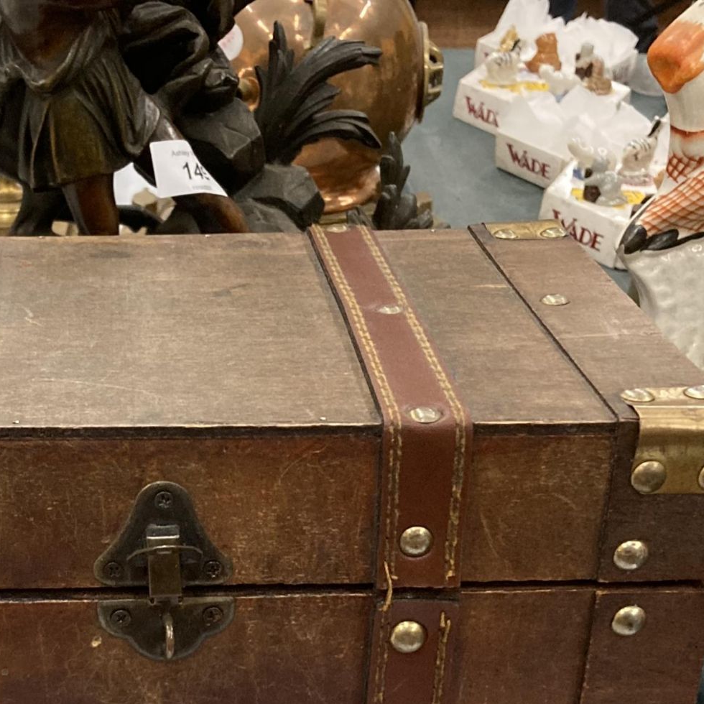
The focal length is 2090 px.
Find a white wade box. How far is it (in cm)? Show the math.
Location: (589, 217)
Edges: (549, 184), (623, 262)
Span in the image = √((623 - 549)² + (262 - 184)²) = 108 px
Physical span ≈ 5.3 cm
Depth = focal length · physical span / span in the image = 2090 · 5.3 / 108 = 102.6 cm
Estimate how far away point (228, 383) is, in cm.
56.7
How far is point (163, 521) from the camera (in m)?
0.553
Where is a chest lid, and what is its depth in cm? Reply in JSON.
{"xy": [148, 394], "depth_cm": 56.0}
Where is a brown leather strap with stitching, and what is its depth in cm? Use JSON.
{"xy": [406, 503], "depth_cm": 55.2}
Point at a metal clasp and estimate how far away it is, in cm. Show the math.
Location: (164, 577)
Edges: (159, 482), (167, 659)
Span in the image = √((167 - 159)² + (659 - 482)²) = 177 px
Physical span ≈ 4.8 cm
Depth = focal length · physical span / span in the image = 2090 · 4.8 / 177 = 56.7 cm
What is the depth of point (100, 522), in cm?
55.4
